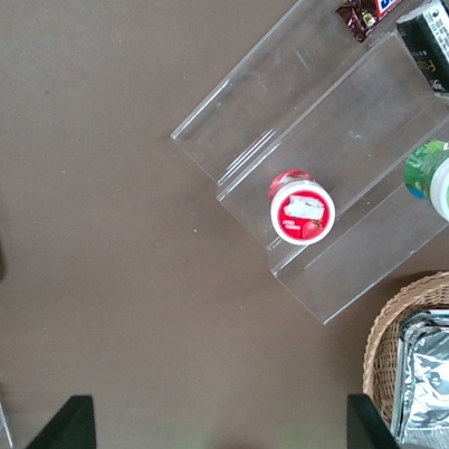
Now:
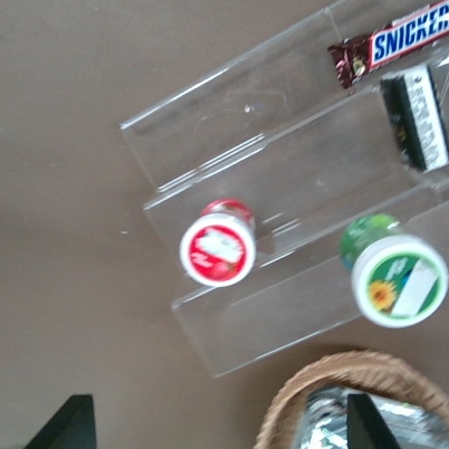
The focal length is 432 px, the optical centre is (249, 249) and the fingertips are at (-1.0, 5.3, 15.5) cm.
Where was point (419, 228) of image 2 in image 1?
out of view
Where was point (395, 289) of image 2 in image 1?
out of view
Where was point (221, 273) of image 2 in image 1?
[311, 231]
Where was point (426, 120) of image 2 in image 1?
out of view
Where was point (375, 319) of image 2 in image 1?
out of view
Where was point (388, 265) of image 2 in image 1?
out of view
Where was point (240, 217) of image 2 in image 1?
[310, 180]
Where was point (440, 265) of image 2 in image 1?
out of view
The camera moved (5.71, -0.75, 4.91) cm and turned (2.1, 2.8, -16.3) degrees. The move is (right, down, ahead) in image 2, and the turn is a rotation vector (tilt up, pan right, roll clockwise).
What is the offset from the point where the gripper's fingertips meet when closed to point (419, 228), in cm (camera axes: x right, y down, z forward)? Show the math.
Same point in image 1: out of view, so can't triangulate
Estimated depth ≈ 33.5 cm
Right of the camera = (x - centre x) * depth / focal length = (419 - 249) * 33.5 / 432 = 13.2 cm
Down from the camera = (y - centre y) * depth / focal length = (228 - 249) * 33.5 / 432 = -1.6 cm
From the fingertips = (right, down, depth) - fingertips = (13.2, -1.6, 33.5) - (-1.0, 5.3, 15.5) = (14.2, -6.9, 18.0) cm
Would the fingertips close on that exact spot? no
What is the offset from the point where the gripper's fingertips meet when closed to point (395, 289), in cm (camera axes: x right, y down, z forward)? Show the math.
Same point in image 1: out of view, so can't triangulate
Estimated depth ≈ 25.8 cm
Right of the camera = (x - centre x) * depth / focal length = (395 - 249) * 25.8 / 432 = 8.7 cm
Down from the camera = (y - centre y) * depth / focal length = (289 - 249) * 25.8 / 432 = 2.4 cm
From the fingertips = (right, down, depth) - fingertips = (8.7, 2.4, 25.8) - (-1.0, 5.3, 15.5) = (9.7, -2.9, 10.3) cm
Would the fingertips close on that exact spot? no
